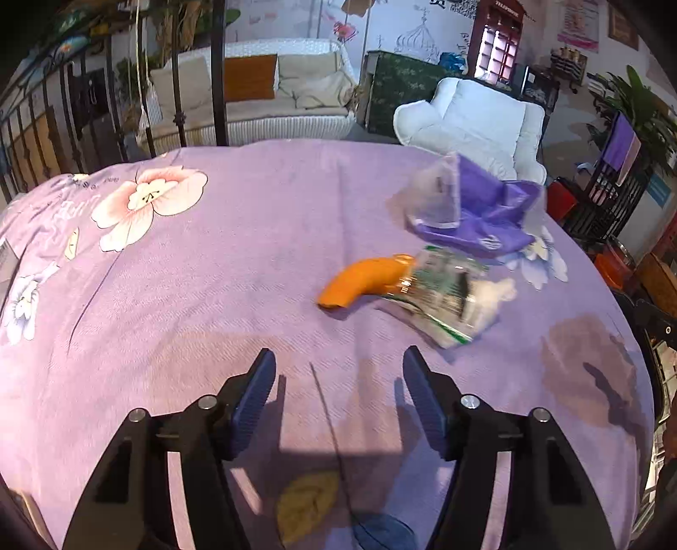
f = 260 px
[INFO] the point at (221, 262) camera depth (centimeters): 18.1
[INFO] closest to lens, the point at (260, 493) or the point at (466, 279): point at (260, 493)
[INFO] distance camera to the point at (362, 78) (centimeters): 170.1
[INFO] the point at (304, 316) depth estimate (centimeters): 16.3
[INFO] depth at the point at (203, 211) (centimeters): 21.2
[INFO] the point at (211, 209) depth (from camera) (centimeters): 21.4
